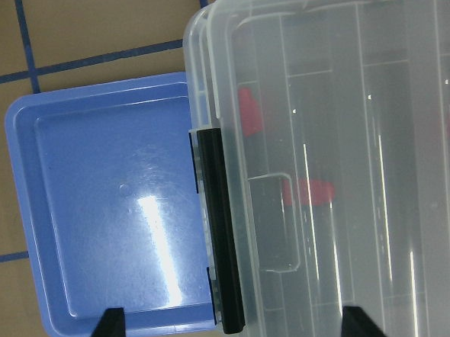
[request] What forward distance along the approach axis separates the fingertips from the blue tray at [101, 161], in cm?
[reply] I'd say 32.1 cm.
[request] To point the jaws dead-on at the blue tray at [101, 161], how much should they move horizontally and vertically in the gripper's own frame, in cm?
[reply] To center the blue tray at [101, 161] on the tool axis, the gripper moves 15.5 cm to the left and 5.4 cm up.
